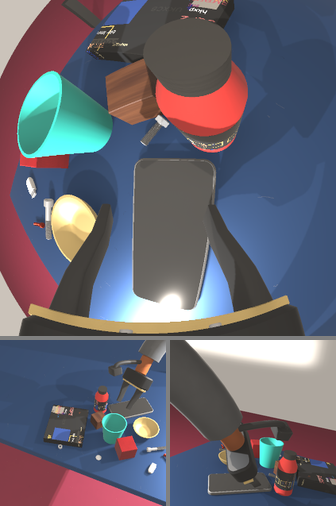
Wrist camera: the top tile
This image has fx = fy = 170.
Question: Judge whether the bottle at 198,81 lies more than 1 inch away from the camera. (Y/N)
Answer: Y

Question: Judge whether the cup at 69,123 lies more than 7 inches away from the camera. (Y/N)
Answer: N

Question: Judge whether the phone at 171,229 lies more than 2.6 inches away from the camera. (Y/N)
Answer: Y

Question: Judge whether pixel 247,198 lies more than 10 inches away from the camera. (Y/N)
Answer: N

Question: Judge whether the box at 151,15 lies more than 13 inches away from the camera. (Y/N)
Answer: N

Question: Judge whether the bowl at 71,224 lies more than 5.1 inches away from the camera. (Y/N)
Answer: Y

